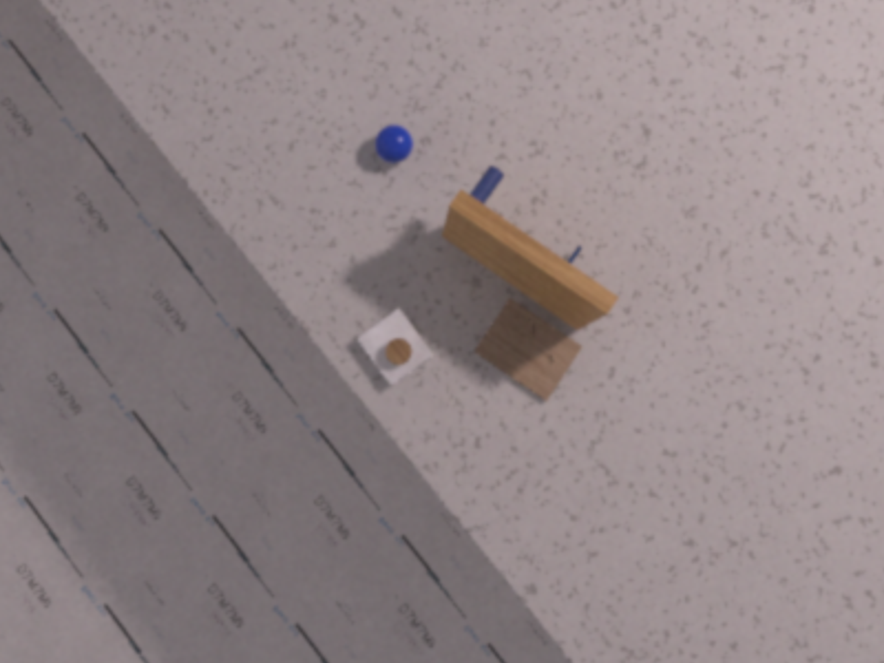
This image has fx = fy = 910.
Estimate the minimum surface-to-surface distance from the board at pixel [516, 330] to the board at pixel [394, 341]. about 4.5 cm
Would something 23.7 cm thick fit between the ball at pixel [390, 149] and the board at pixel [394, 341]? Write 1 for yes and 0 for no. 0
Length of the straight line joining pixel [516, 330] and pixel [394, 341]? about 13.9 cm
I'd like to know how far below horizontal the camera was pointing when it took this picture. about 83 deg
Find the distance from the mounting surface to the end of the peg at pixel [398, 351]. about 1.4 cm
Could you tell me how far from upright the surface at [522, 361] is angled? about 90 deg
